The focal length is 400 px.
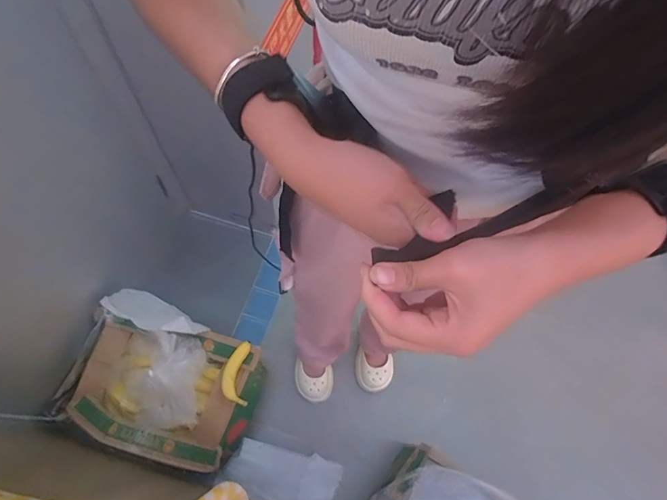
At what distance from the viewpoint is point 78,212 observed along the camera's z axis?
3.531 feet

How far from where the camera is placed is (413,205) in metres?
0.274

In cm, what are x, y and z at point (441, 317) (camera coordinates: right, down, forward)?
(6.6, 4.2, 24.3)

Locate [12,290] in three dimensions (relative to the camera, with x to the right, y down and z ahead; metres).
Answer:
(-0.777, 0.099, 0.949)

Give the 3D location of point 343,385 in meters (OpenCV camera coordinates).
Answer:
(0.033, 0.448, 1.299)

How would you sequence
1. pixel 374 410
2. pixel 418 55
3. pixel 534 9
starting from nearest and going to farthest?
pixel 534 9 → pixel 418 55 → pixel 374 410

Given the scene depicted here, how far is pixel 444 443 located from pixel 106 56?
1.479 meters

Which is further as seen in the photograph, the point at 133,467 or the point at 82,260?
the point at 82,260

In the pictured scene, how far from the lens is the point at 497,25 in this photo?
17.7cm

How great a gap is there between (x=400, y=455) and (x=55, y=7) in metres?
1.391

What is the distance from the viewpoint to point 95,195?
110.9 centimetres

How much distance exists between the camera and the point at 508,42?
18.1 cm

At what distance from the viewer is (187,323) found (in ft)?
3.427

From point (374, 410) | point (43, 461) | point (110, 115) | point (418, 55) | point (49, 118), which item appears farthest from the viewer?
point (374, 410)

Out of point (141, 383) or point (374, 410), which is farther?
point (374, 410)

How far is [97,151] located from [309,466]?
1055 millimetres

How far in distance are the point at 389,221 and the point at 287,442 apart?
3.527 feet

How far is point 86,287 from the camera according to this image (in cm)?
114.2

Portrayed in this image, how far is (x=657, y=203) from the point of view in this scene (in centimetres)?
24.9

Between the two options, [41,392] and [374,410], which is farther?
[374,410]

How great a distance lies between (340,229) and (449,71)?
0.794 feet

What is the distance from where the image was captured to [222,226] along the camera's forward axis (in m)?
1.538

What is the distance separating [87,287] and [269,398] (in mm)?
627
